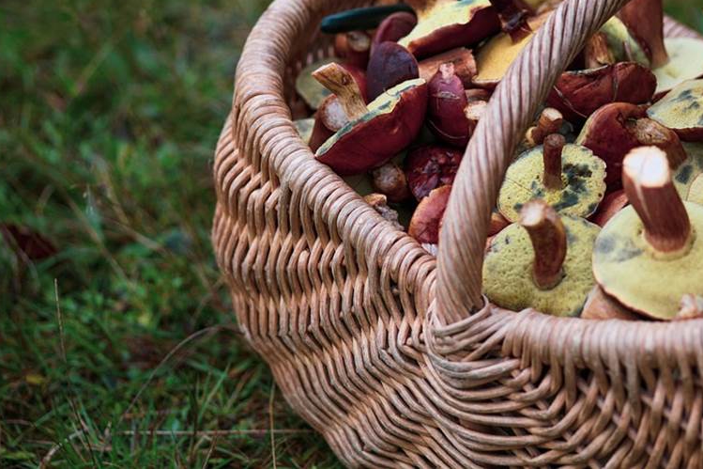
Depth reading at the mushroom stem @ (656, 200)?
Around 0.71 meters

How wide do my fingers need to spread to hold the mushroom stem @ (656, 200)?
Around 0.02 meters

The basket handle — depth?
Around 0.75 meters

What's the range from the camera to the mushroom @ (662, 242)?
Around 0.73 meters

